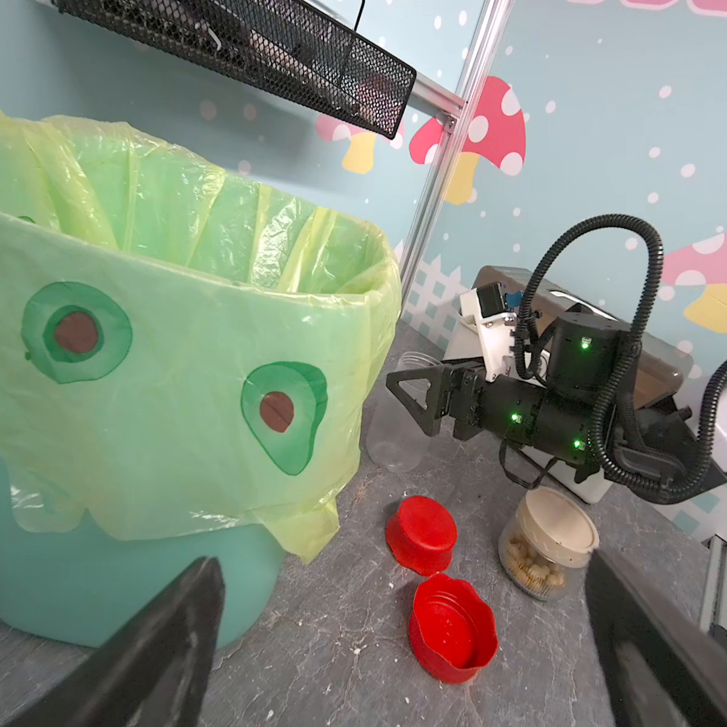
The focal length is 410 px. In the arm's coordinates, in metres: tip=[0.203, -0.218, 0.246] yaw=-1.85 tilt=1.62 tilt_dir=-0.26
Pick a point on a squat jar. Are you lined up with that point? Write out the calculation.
Squat jar: pixel (549, 547)
Spot straight below the gripper: below the picture
Offset right in the picture ≈ 0.211 m
Offset up in the picture ≈ 0.220 m
Picture right, in the arm's axes = (cos(yaw), sin(yaw)) = (cos(-1.85), sin(-1.85)) = (-0.276, -0.961)
Picture up, in the arm's axes = (-sin(yaw), cos(yaw)) = (0.961, -0.276)
Move = offset right × picture right + offset up × picture up = 0.211 × (-0.276, -0.961) + 0.220 × (0.961, -0.276) = (0.153, -0.263) m
Target = tip + move = (0.203, -0.218) + (0.153, -0.263) = (0.356, -0.481) m
Length of the move = √(0.153² + (-0.263)²) = 0.304 m
Lined up (within 0.02 m)? 0.304 ≥ 0.02, so no
